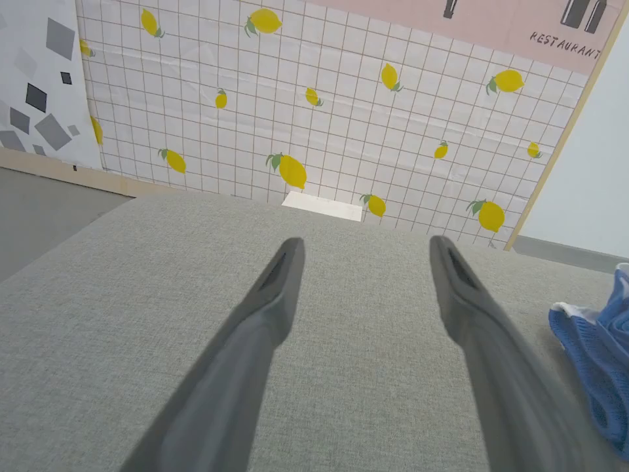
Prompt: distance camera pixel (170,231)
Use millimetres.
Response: Its depth is about 355 mm.

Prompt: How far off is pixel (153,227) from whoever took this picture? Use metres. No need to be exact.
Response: Around 0.36 m.

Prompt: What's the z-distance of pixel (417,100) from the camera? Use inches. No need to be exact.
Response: I'd estimate 30 in.

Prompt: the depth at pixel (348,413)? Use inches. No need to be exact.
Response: It's 8 in away.

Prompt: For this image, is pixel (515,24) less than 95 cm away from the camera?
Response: yes

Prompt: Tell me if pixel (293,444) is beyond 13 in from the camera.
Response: no

